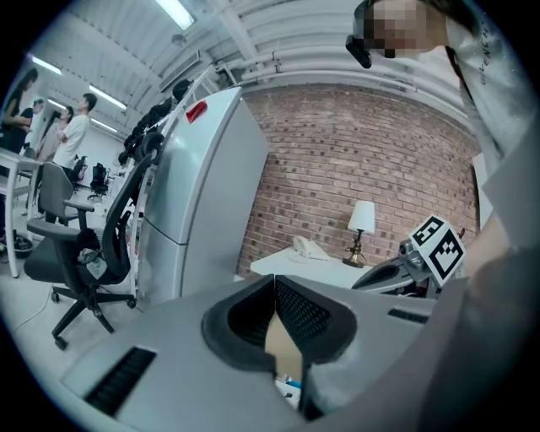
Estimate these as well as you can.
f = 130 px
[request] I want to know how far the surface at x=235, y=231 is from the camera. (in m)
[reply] The camera is 0.832 m from the surface at x=235, y=231.
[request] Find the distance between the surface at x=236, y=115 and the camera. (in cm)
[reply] The surface at x=236, y=115 sits about 56.5 cm away.
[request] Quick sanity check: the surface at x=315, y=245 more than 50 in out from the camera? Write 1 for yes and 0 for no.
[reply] 0
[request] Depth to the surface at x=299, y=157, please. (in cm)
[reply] 96.9 cm from the camera.
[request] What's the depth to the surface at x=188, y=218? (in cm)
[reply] Depth: 47.3 cm.
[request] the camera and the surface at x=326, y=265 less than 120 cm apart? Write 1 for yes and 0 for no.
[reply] 1
